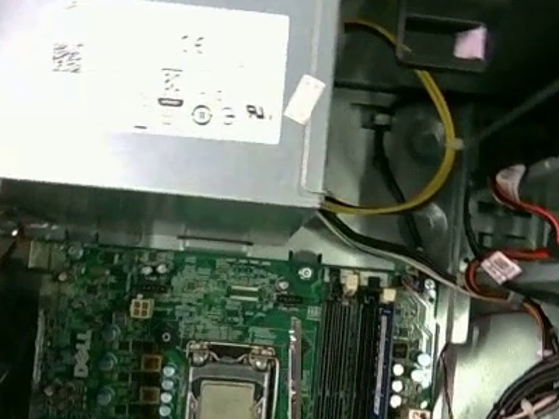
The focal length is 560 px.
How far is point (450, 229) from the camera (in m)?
0.336
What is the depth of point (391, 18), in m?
0.229
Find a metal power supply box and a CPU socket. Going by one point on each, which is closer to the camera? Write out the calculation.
Metal power supply box: pixel (159, 77), depth ~ 17.7 cm
CPU socket: pixel (233, 381), depth ~ 31.4 cm
Comparison: 17.7 < 31.4
Closer: metal power supply box
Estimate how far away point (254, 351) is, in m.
0.317
